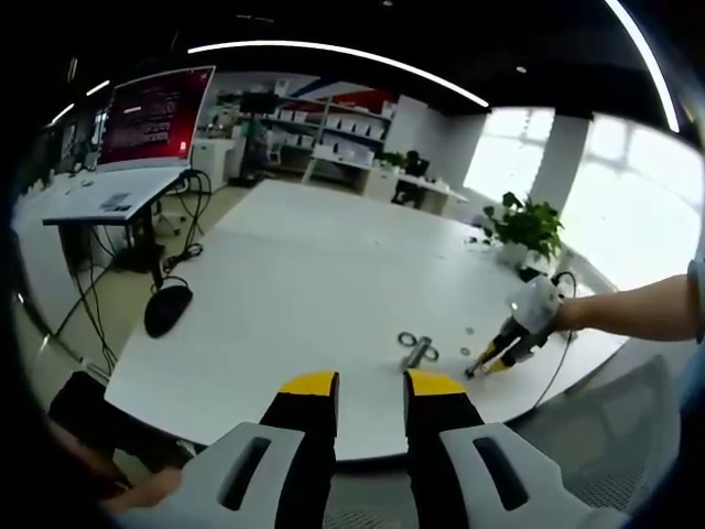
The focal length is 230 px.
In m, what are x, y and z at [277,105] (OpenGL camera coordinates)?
(-1.512, 2.757, -3.010)

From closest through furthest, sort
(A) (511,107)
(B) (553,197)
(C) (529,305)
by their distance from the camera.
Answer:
(C) (529,305), (B) (553,197), (A) (511,107)

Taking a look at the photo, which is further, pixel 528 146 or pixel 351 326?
pixel 528 146

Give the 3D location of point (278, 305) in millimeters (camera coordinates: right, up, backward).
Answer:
(-154, -65, -383)

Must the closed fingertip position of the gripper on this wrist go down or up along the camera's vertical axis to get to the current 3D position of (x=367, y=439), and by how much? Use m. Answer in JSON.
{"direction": "down", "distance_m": 0.156}

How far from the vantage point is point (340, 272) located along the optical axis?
528 millimetres

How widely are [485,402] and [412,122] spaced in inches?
244.20

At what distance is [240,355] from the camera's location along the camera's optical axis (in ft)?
0.906

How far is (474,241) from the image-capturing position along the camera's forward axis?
3.615ft

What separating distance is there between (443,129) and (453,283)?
615.7 cm

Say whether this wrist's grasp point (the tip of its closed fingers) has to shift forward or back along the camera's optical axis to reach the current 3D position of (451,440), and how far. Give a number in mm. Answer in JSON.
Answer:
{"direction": "back", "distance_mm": 70}

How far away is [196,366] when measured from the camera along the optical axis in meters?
0.231

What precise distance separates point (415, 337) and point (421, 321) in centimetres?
5.5

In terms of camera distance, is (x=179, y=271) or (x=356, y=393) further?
(x=179, y=271)

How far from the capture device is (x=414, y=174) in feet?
12.688

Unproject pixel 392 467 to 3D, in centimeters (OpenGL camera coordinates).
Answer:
(3.1, -23.9, -20.3)

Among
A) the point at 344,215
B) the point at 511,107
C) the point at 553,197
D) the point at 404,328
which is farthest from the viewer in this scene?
the point at 511,107

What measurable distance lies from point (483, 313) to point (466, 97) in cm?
558.0

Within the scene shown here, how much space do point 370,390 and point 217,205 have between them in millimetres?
3151

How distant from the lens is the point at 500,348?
35.6 centimetres

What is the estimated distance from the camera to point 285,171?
4.419 metres

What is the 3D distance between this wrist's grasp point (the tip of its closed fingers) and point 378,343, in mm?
263

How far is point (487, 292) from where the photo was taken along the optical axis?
2.155 ft

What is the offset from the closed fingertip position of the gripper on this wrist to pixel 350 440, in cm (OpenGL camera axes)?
(-1.6, -15.3, -9.7)

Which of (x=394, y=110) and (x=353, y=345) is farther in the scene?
(x=394, y=110)

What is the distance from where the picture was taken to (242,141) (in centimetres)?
313.3

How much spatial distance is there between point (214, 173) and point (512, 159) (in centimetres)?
460.0
